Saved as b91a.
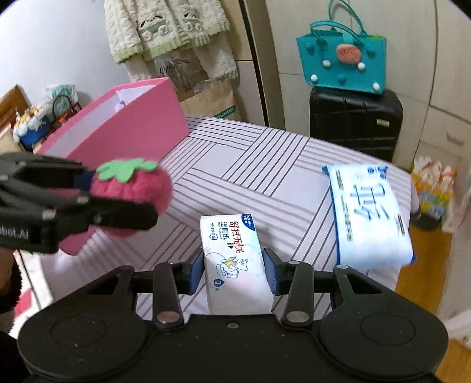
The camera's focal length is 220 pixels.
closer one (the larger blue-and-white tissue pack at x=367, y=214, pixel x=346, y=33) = larger blue-and-white tissue pack at x=367, y=214
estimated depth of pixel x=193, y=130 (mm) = 360
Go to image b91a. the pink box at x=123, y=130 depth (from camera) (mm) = 251
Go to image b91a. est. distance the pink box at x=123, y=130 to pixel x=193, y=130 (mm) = 136
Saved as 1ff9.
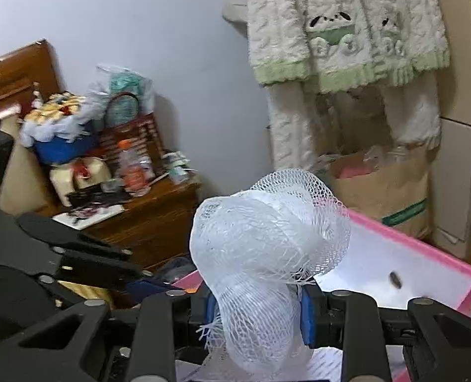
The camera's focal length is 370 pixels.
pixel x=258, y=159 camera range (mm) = 1546
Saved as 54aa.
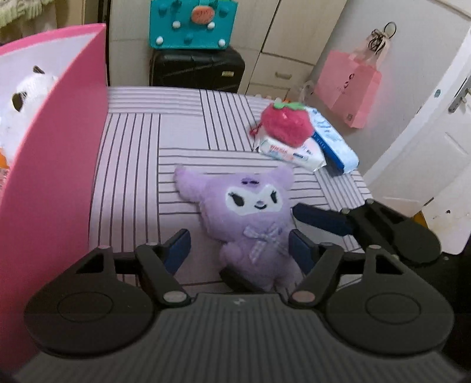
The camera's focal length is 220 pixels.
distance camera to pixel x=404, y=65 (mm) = 529
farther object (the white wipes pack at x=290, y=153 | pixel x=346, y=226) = white wipes pack at x=290, y=153
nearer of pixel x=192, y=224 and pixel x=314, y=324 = pixel x=314, y=324
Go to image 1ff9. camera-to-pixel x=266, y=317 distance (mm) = 109
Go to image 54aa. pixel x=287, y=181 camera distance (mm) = 188
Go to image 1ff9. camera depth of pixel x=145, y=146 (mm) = 1097
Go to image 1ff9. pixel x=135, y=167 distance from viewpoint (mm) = 1049
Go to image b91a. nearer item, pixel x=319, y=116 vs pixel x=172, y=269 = pixel x=172, y=269
